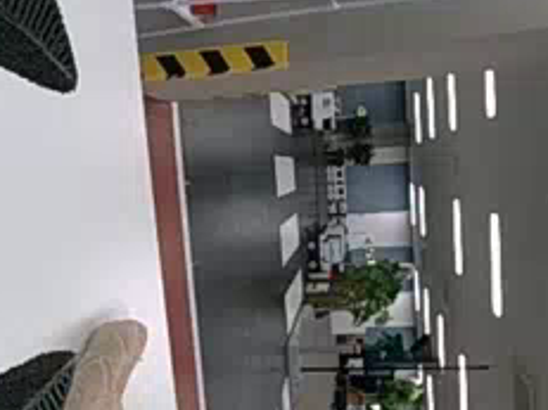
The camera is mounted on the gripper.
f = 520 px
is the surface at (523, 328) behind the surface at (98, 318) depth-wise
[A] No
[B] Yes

B

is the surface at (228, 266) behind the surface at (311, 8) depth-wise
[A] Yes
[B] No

A

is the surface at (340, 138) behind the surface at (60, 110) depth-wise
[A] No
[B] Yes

B

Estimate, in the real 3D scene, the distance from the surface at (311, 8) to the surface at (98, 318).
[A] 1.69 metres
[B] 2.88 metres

A

